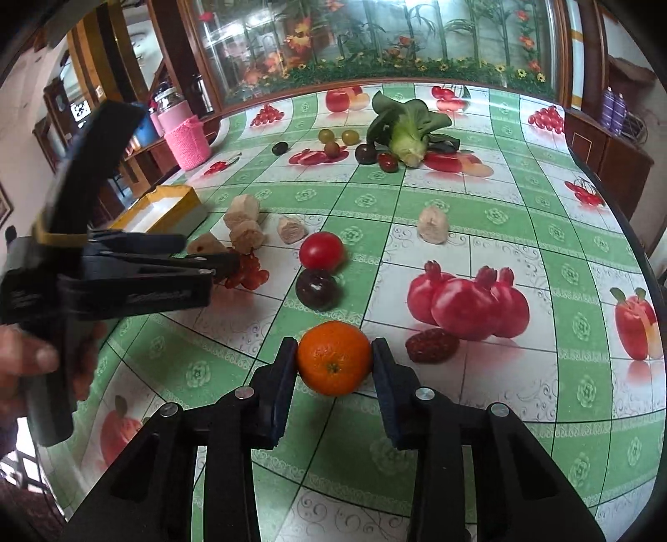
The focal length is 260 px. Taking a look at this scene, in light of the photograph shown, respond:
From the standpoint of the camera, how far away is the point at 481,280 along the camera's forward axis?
0.158 metres

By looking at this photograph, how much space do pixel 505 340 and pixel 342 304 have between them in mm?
110

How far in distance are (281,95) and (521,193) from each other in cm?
120.1

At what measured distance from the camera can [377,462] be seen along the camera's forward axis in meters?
0.103

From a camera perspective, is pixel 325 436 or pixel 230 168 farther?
pixel 230 168

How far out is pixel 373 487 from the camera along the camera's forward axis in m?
0.095

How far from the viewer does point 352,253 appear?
196 millimetres

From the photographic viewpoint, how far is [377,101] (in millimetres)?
261

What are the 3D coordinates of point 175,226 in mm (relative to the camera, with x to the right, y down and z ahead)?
(-170, -57, 240)

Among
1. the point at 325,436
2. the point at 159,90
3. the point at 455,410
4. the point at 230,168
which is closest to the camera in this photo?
the point at 455,410

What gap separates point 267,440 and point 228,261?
0.135m

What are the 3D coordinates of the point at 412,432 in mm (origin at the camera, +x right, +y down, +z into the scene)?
(24, 45, 62)

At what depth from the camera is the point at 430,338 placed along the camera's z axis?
0.127 m

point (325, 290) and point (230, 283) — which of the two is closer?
point (325, 290)

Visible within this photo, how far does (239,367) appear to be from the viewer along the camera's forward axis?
5.99 inches

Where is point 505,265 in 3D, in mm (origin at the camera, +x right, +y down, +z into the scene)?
(131, -10, 161)

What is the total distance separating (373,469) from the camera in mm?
101

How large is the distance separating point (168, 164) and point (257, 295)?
172.8 cm

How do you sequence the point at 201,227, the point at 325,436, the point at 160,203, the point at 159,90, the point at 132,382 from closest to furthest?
the point at 325,436
the point at 132,382
the point at 201,227
the point at 160,203
the point at 159,90

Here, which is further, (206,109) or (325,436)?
(206,109)

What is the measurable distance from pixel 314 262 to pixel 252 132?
478 mm

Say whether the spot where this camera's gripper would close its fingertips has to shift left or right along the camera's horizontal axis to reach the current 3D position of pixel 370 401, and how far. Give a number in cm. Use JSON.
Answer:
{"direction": "right", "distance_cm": 2.0}

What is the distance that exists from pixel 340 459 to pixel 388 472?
0.085 ft

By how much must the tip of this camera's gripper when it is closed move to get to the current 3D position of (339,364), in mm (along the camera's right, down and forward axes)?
(2, -1, -27)

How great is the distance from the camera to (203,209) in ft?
0.892

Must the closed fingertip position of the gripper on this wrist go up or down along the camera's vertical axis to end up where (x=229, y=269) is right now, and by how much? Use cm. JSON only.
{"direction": "up", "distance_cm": 4.3}

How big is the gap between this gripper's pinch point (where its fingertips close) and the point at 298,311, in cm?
5.1
